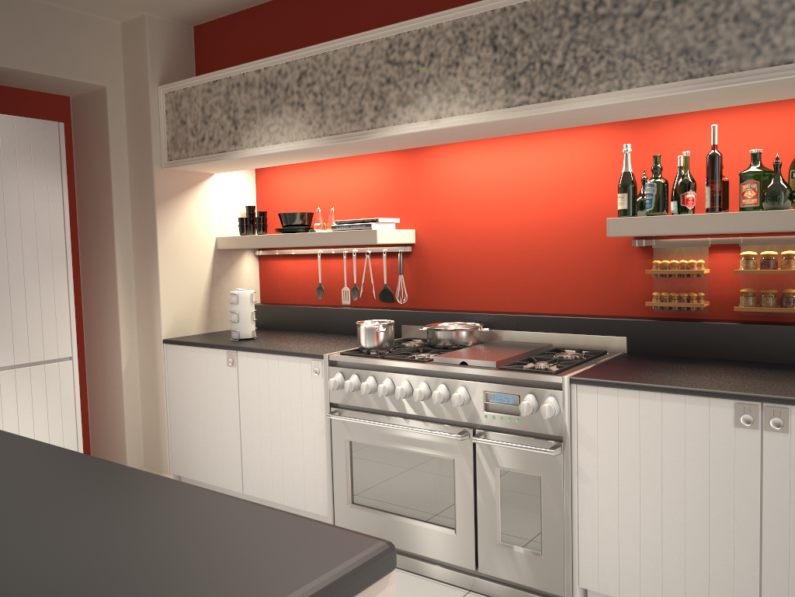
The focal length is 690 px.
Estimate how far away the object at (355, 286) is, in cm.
436.4
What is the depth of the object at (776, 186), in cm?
271.9
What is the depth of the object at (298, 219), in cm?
447.3
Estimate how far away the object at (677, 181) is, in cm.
312.5
